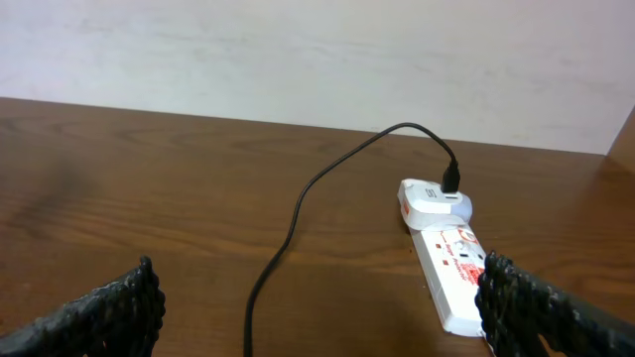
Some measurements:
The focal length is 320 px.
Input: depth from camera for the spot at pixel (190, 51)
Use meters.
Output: Roughly 0.549 m.
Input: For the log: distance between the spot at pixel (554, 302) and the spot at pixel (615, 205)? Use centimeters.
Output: Roughly 55.4 cm.
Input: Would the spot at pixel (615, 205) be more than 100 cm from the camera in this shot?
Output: No.
